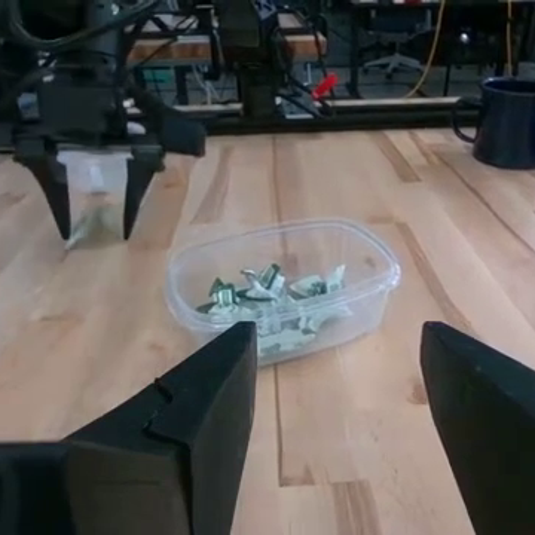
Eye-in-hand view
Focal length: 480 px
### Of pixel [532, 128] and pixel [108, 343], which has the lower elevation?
pixel [108, 343]

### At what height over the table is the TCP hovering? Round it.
14 centimeters

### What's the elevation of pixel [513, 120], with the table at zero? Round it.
6 centimeters

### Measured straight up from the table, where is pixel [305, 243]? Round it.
2 centimeters

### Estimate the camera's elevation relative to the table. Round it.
21 centimeters

